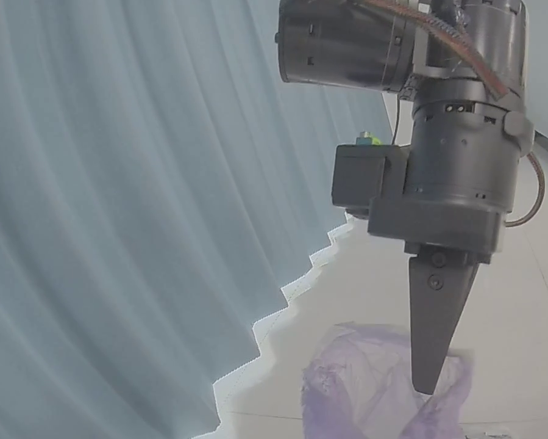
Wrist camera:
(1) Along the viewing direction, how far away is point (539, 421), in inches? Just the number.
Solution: 11.7
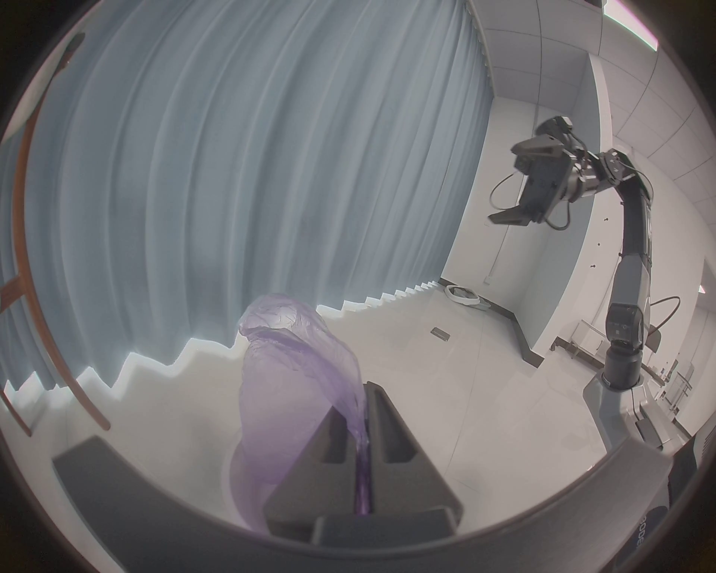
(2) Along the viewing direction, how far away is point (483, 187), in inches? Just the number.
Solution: 72.3
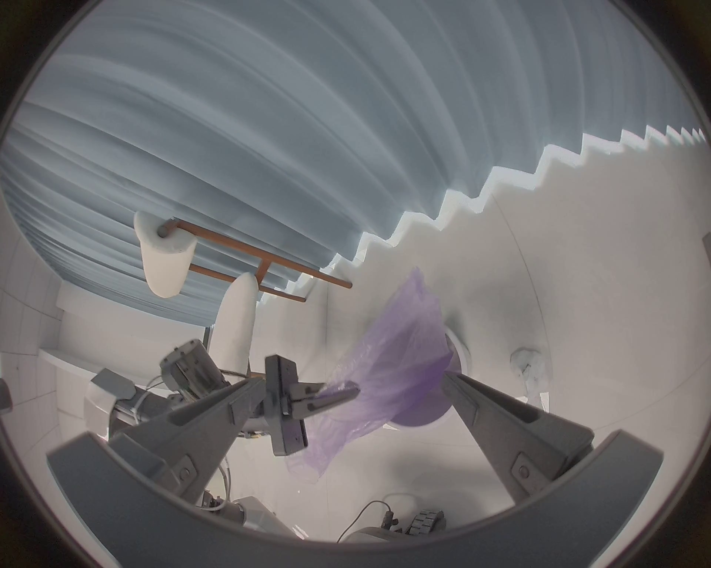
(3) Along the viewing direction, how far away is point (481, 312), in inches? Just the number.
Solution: 17.7
